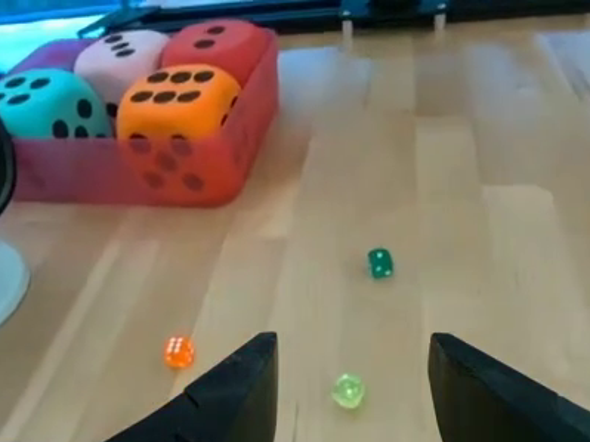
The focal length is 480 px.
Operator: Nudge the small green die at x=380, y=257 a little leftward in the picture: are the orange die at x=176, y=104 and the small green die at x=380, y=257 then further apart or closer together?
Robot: closer together
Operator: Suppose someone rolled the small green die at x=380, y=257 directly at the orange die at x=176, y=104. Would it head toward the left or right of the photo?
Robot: left
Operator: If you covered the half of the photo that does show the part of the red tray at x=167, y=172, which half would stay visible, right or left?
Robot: right
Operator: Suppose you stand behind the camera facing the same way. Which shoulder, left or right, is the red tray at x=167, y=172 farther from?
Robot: right
